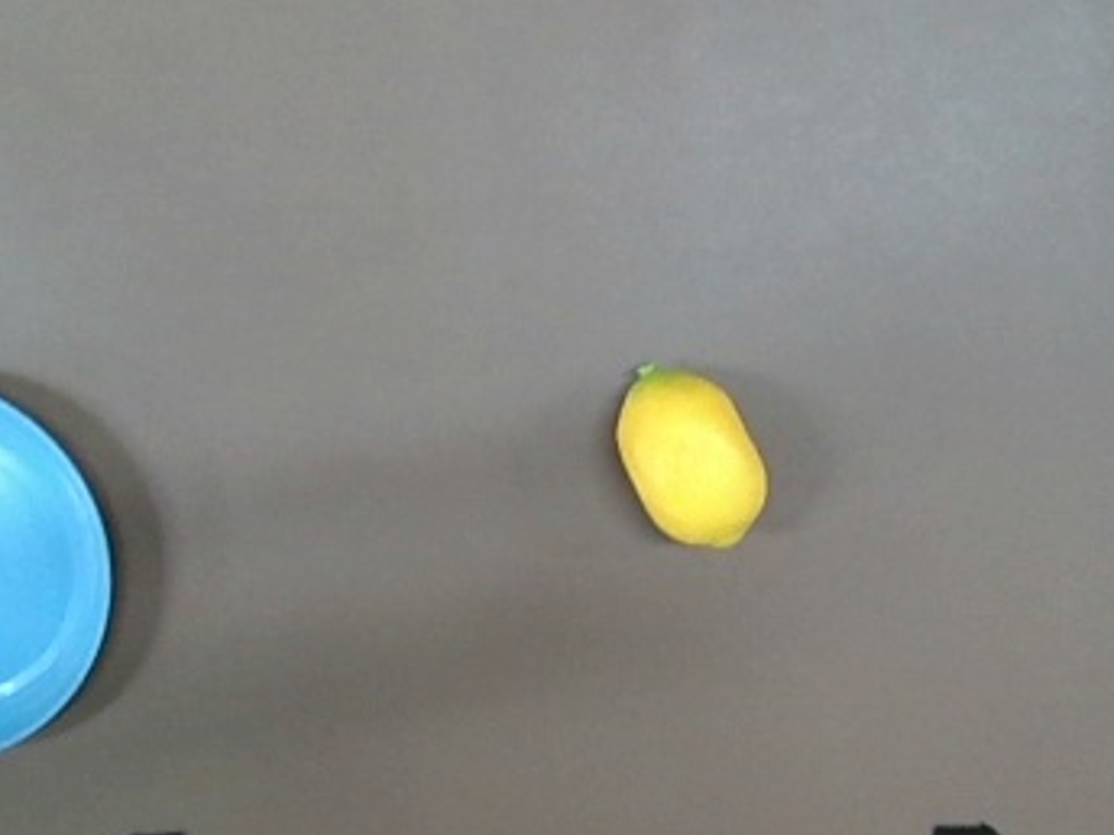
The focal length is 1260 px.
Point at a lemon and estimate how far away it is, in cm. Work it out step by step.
Pixel: (688, 451)
Endpoints: (644, 366), (734, 545)
Size in the image = sqrt((734 - 644)^2 + (545 - 366)^2) = 200 px
Actual size: about 9.3 cm
Depth = focal length * actual size / size in the image = 1260 * 9.3 / 200 = 58.6 cm
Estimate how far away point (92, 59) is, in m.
0.608
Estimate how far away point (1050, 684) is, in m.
0.615
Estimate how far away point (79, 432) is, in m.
0.627
